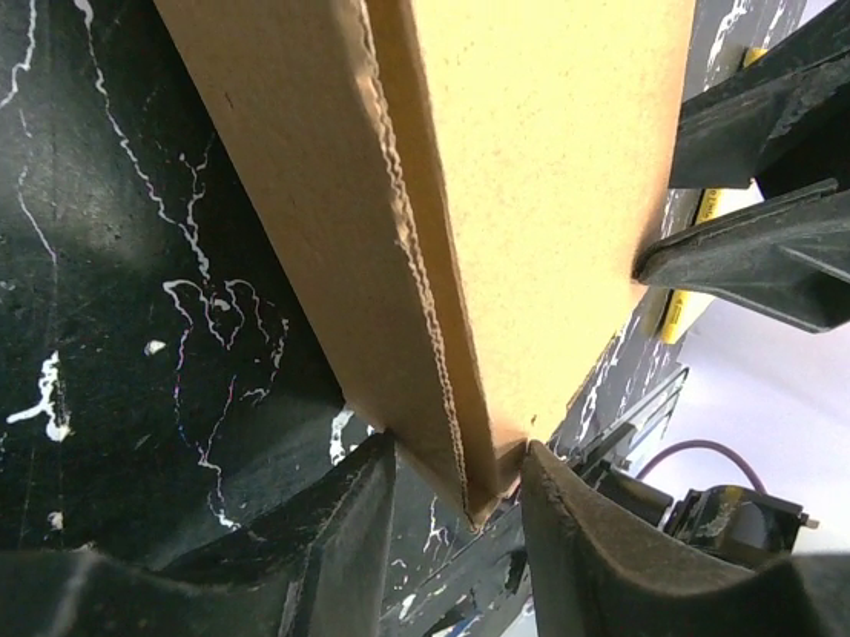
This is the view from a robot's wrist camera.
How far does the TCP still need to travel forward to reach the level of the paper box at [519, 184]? 0.3 in
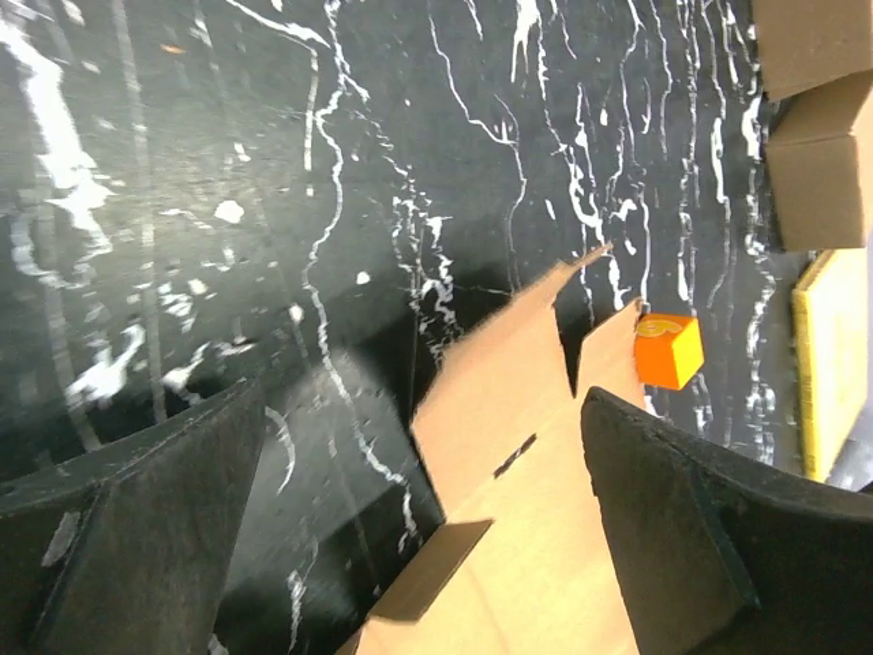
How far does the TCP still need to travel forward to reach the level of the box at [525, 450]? 1.4 in
